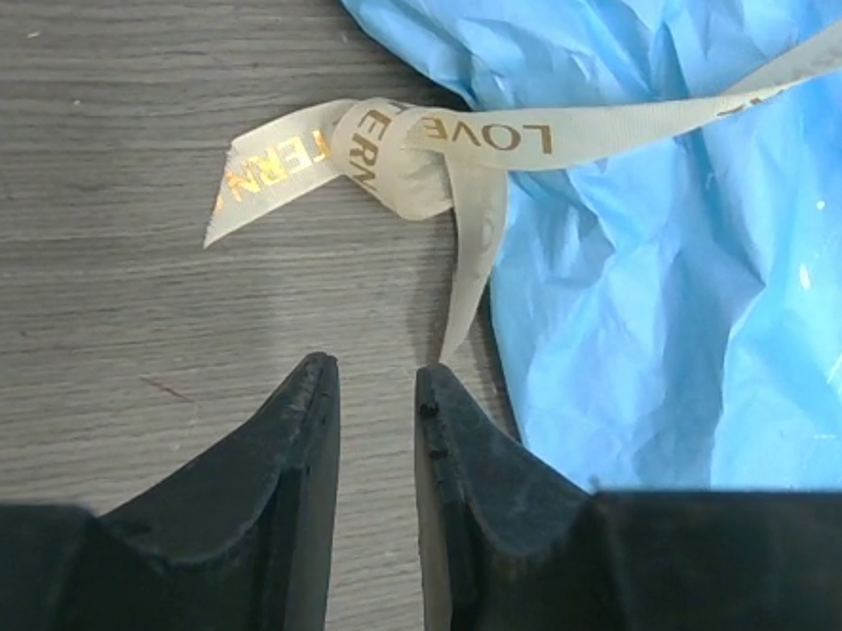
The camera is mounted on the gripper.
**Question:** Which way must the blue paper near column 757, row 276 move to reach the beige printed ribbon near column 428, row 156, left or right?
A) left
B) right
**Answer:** A)

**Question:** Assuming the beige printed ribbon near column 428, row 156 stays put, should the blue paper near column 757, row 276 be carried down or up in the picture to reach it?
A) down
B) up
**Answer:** B)

